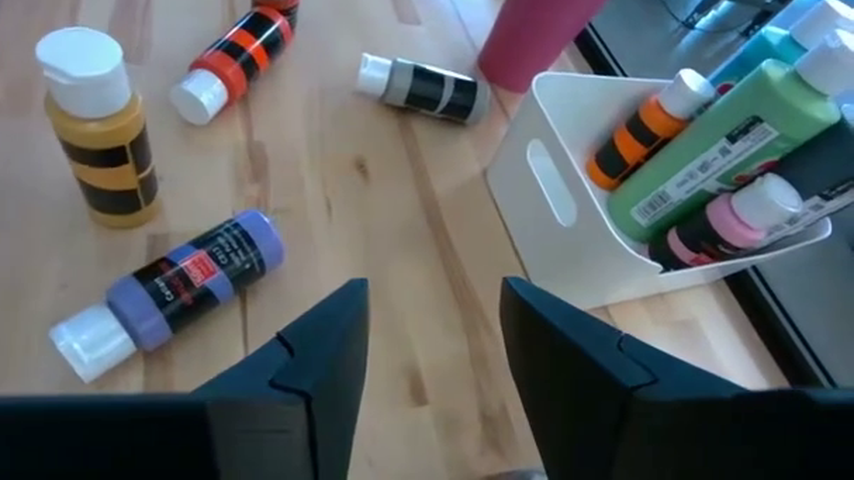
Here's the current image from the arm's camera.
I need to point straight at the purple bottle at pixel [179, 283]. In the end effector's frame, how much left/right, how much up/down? left by 107 mm, down by 39 mm
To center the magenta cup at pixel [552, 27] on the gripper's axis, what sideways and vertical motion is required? right by 106 mm, up by 73 mm
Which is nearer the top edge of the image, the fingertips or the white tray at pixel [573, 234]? the white tray at pixel [573, 234]
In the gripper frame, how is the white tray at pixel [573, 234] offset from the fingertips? right by 85 mm, down by 39 mm, forward by 139 mm
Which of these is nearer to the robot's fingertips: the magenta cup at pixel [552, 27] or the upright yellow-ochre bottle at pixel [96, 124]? the upright yellow-ochre bottle
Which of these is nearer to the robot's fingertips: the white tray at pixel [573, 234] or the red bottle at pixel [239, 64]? the white tray
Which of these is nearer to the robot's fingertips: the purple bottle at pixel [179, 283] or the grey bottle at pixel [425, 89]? the purple bottle
